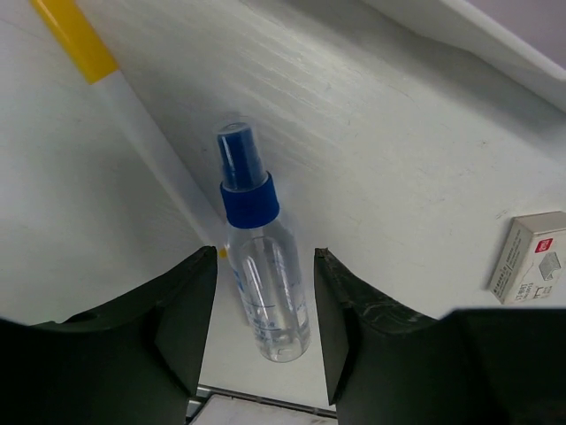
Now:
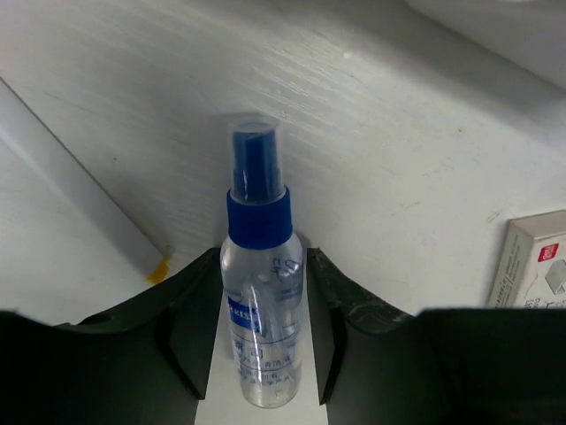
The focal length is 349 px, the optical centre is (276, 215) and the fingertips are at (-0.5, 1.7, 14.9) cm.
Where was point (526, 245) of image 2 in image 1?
[527, 239]
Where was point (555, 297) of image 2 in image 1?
[545, 283]
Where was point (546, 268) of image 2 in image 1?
[540, 258]
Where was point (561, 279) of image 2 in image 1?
[551, 268]
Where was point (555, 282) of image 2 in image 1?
[546, 270]
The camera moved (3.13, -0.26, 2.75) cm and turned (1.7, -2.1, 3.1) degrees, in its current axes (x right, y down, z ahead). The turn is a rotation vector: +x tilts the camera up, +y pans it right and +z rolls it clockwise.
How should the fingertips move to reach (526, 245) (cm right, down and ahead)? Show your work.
Match in image 1: (527, 239)
Lens distortion: small
Without the rotation = (527, 239) rotated by (-1.7, 2.1, -3.1) degrees = (549, 236)
Parallax in x = 549 − 526 = 23 px
Pixels from centre = 549 − 276 = 273 px
Depth = (focal length × move right − pixels from centre × move ahead) ÷ parallax = (349 × 3.13 − 273 × 2.75) ÷ 23 = (1092.37 − 750.75) ÷ 23 = 341.62 ÷ 23 = 14.9 cm
Right of the camera ≈ 10.8 cm
Down from the camera ≈ 1.3 cm
From the fingertips = (right, down, depth) − fingertips = (10.8, 1.3, 14.9) − (-0.5, 1.7, 14.9) = (11.3, -0.4, 0.0) cm
Would the fingertips close on that exact spot? no
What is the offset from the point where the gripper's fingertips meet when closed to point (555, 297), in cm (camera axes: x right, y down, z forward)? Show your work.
Match in image 1: (545, 283)
Lens distortion: small
Without the rotation = (545, 283) rotated by (-1.7, 2.1, -3.1) degrees = (571, 280)
Parallax in y = 280 − 297 = -17 px
Pixels from centre = 280 − 215 = 65 px
Depth = (focal length × move down − pixels from centre × move ahead) ÷ parallax = (349 × (-0.26) − 65 × 2.75) ÷ (-17) = (-90.74 − 178.75) ÷ (-17) = -269.49 ÷ (-17) = 15.9 cm
Right of the camera ≈ 12.9 cm
Down from the camera ≈ 3.8 cm
From the fingertips = (right, down, depth) − fingertips = (12.9, 3.8, 15.9) − (-0.5, 1.7, 14.9) = (13.4, 2.1, 1.0) cm
Would the fingertips close on that exact spot? no
